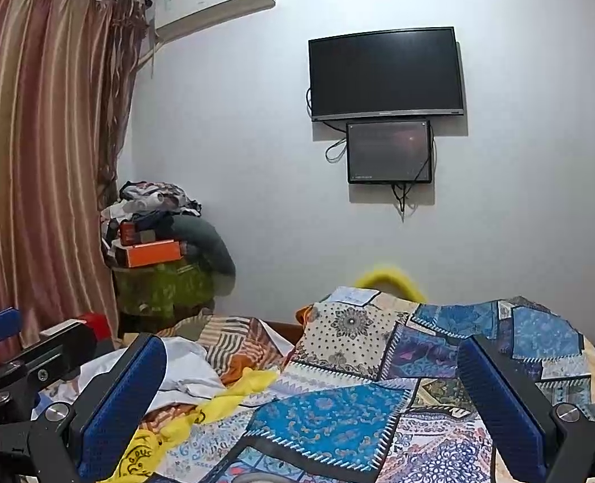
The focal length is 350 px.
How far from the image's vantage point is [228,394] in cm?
71.3

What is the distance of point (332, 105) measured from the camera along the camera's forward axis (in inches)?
62.73

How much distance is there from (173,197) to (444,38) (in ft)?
5.332

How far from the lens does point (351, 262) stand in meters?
1.758

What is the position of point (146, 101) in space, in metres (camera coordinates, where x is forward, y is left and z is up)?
(2.139, 1.061, 0.974)

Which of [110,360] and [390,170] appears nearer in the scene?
[110,360]

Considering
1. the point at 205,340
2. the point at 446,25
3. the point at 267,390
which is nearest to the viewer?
the point at 267,390

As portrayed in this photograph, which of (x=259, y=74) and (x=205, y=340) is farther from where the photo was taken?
(x=259, y=74)

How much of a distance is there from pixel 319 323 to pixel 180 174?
1571 mm

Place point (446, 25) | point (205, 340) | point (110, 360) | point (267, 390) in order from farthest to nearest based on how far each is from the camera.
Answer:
point (446, 25), point (205, 340), point (110, 360), point (267, 390)

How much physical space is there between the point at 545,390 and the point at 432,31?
153.1 cm

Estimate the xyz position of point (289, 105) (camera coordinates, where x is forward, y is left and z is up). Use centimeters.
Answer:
(175.1, 4.6, 71.6)

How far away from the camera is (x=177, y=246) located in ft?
5.586

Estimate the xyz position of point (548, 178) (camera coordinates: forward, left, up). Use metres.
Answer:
(1.301, -1.166, 0.293)

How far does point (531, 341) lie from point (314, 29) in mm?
1734

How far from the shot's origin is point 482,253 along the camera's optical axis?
149.2 centimetres

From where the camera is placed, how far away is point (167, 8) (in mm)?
1817

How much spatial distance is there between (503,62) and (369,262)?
122.0cm

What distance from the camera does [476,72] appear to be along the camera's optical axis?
1355 mm

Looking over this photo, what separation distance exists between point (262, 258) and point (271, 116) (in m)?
0.787

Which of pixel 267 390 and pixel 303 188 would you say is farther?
pixel 303 188

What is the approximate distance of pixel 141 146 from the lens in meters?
2.204

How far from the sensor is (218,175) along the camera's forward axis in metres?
1.984
